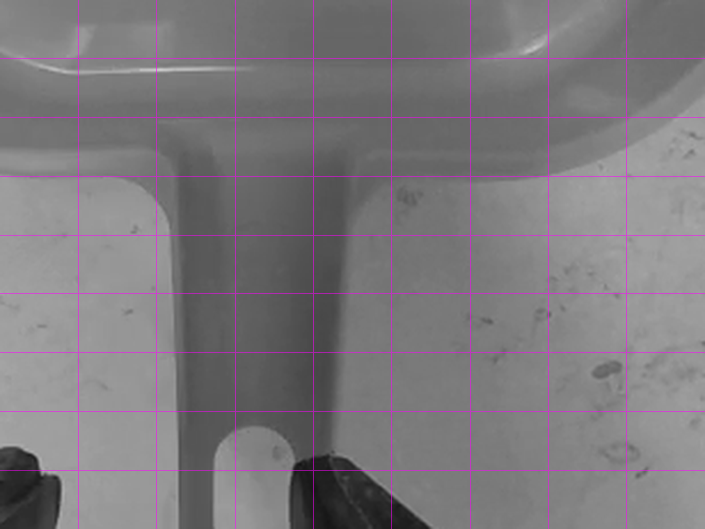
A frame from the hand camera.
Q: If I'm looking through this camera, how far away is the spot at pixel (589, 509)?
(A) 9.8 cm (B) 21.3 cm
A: B
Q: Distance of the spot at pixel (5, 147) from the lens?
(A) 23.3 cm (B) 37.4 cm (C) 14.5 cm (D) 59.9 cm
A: C
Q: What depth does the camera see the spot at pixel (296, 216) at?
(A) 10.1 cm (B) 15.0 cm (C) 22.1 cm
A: B
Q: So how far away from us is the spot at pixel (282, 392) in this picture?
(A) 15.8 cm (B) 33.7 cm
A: A
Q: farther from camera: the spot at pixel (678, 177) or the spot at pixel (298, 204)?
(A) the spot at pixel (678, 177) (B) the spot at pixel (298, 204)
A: A
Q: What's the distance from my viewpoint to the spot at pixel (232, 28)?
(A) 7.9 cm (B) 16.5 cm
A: B
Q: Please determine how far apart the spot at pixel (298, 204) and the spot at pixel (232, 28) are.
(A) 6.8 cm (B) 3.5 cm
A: B
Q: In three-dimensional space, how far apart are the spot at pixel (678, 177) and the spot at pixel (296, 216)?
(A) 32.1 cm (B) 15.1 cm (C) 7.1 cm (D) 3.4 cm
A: C
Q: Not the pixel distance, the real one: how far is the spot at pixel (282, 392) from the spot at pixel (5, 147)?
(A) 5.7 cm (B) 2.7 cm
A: A
